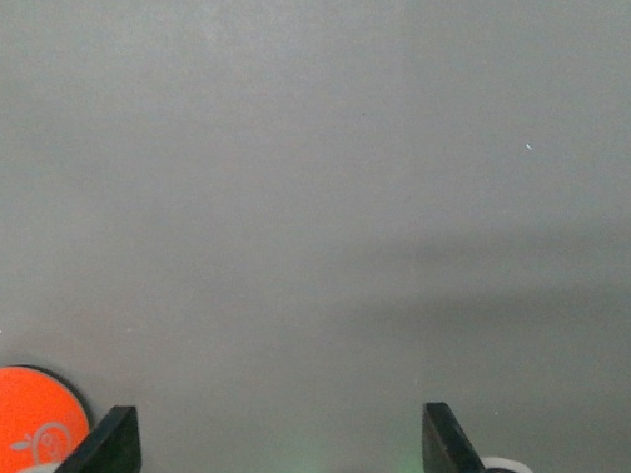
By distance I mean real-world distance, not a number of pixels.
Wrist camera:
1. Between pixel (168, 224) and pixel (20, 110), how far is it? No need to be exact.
0.22 m
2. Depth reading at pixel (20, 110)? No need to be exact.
0.58 m
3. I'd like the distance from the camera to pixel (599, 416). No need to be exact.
0.63 m
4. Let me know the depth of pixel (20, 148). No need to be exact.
0.59 m
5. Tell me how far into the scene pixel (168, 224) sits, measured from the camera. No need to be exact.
0.61 m
